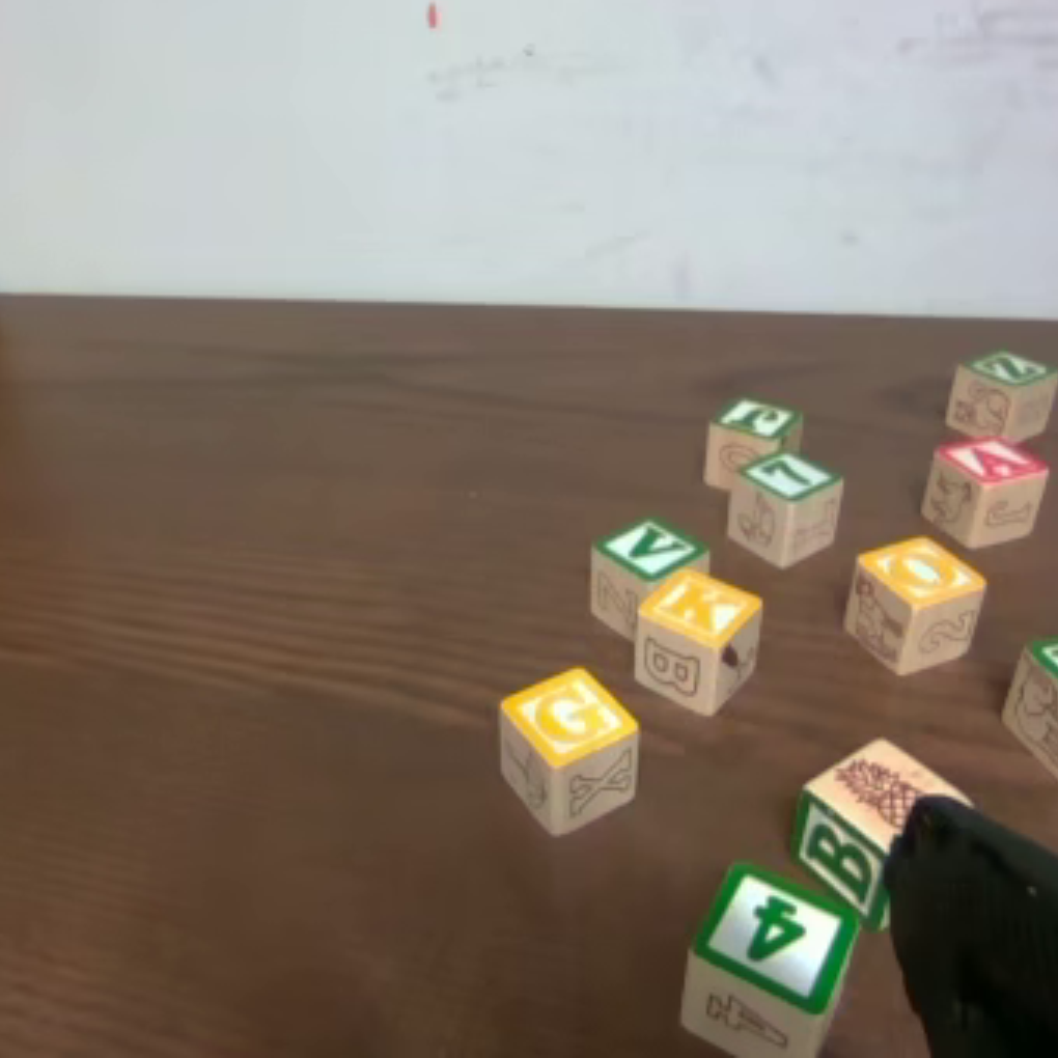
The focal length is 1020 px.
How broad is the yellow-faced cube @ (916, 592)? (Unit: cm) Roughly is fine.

Maybe 4 centimeters.

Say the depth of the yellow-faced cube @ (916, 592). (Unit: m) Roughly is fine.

The depth is 0.32 meters.

